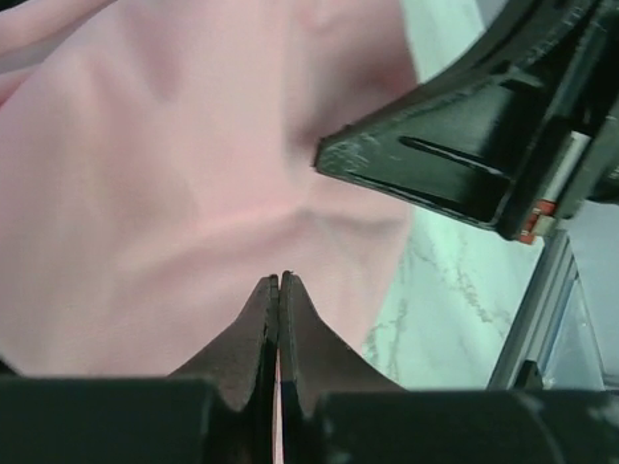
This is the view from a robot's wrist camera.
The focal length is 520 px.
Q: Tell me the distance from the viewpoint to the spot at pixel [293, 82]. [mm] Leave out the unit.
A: 221
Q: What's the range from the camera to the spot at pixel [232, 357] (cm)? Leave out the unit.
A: 8.6
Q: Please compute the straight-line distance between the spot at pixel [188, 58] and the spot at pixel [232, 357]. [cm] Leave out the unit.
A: 12.6
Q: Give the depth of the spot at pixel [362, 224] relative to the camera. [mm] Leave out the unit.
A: 263
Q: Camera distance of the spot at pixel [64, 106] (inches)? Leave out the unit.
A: 6.3
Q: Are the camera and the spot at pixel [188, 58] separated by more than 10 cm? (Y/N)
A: Y
